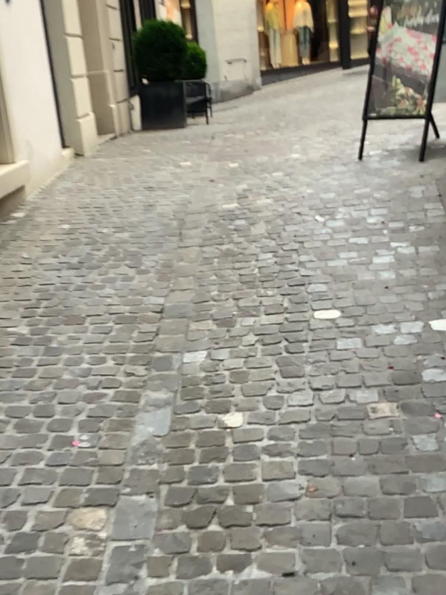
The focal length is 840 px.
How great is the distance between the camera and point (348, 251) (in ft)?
13.9

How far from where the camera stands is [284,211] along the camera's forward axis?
4.99 meters

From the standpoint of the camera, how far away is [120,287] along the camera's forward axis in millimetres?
4079

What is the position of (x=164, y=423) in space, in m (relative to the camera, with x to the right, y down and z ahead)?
(-0.20, 0.42, 2.83)

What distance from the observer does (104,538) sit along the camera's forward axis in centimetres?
228

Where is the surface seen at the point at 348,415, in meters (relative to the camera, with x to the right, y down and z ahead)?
(0.41, 0.38, 2.77)

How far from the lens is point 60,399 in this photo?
119 inches

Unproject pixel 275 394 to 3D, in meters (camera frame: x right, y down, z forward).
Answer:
(0.18, 0.34, 2.94)

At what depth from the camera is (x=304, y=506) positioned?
233cm

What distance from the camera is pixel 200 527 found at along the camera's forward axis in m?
2.30

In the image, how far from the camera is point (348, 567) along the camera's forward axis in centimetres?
208

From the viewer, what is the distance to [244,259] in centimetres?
431
